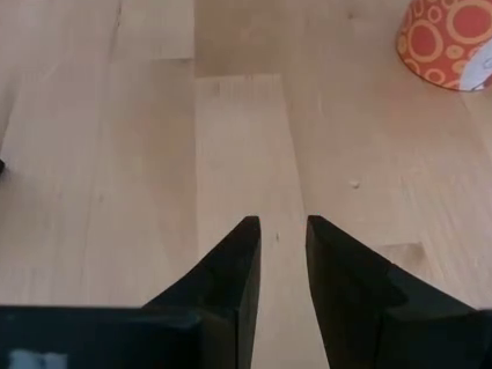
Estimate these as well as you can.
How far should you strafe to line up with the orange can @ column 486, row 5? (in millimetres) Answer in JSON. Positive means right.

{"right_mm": 92}

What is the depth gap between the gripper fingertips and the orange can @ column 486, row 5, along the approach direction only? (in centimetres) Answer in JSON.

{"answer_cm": 7.6}

